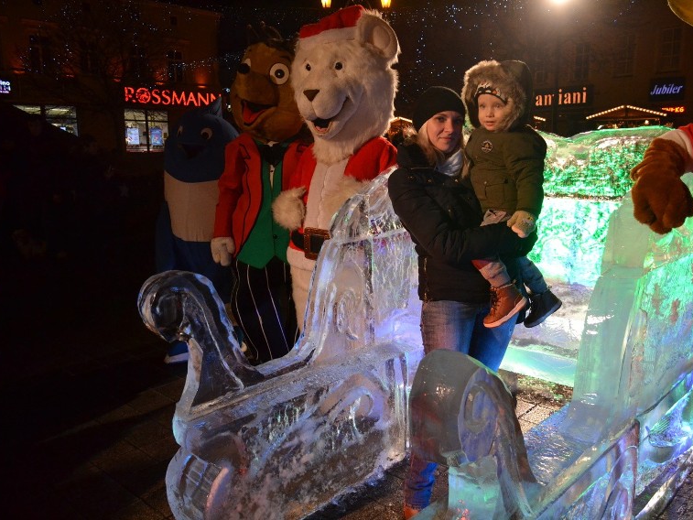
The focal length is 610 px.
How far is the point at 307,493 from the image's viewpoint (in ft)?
7.78

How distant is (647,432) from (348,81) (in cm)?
209

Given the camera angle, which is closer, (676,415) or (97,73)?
(676,415)

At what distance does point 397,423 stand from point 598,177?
162 cm

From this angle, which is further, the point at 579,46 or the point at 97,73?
the point at 579,46

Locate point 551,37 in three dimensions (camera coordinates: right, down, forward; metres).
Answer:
(4.77, -5.16, 13.95)

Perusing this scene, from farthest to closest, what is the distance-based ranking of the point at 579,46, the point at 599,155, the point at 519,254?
the point at 579,46 → the point at 599,155 → the point at 519,254

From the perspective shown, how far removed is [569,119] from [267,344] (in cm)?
2263

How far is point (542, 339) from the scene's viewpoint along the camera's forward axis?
3374 millimetres

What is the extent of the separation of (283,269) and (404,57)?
40.7 ft

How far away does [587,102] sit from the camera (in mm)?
21327

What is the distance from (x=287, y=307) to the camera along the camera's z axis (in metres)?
3.67

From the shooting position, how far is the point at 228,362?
2.08 metres

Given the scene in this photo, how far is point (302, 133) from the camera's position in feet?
12.4

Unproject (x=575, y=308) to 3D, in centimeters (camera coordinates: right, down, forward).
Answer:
(126, 27, 329)

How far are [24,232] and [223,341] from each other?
726cm

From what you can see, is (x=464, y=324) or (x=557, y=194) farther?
(x=557, y=194)

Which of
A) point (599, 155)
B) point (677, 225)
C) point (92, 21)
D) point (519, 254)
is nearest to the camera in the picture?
point (677, 225)

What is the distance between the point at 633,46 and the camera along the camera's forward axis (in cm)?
2418

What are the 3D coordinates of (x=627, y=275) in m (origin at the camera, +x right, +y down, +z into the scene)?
(0.95, 0.05, 2.01)

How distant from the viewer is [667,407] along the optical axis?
7.67 feet

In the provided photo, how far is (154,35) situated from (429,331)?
20.1 m

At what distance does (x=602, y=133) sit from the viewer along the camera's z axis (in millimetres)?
3043
